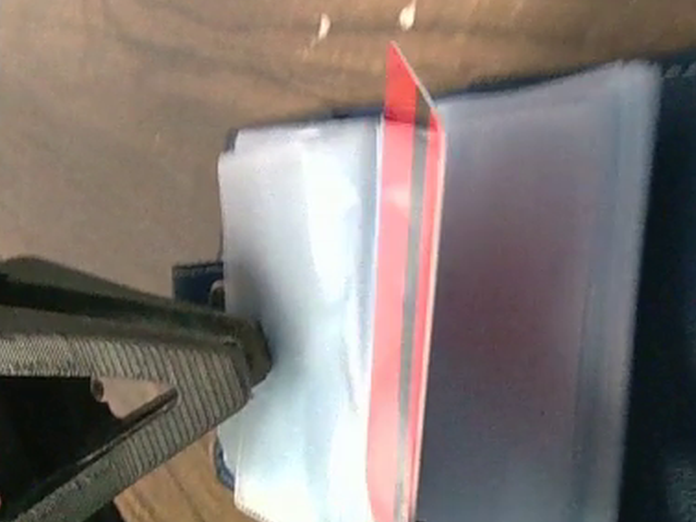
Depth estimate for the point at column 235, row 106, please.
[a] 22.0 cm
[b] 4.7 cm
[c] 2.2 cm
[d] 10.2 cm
a
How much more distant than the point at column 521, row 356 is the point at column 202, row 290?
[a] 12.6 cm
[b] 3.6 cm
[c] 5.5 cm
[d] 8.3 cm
d
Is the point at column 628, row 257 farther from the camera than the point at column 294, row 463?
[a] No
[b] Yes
a
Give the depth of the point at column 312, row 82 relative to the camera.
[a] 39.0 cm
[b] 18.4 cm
b
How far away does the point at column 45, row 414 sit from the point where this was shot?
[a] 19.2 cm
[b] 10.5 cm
a
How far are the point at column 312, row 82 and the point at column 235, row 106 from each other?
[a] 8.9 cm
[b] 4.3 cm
b
